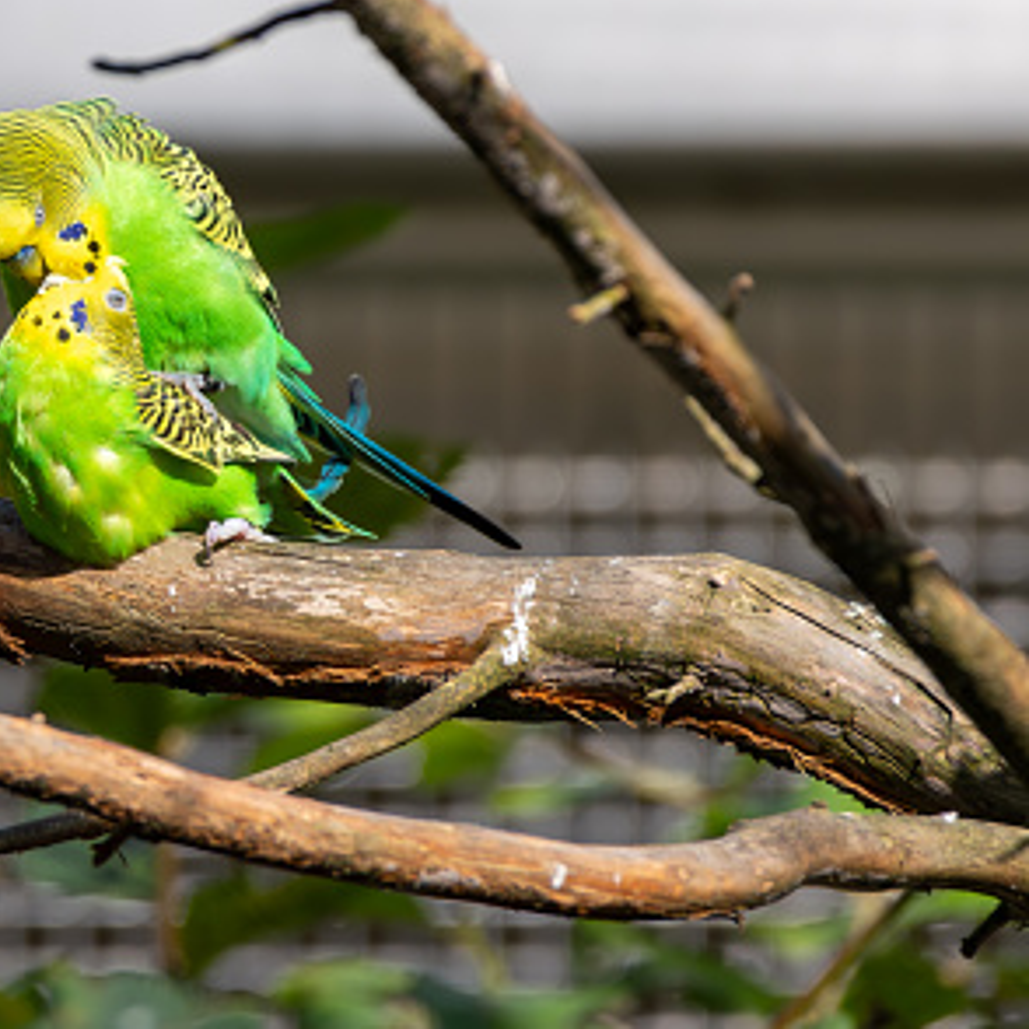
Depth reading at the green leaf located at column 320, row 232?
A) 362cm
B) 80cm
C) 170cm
B
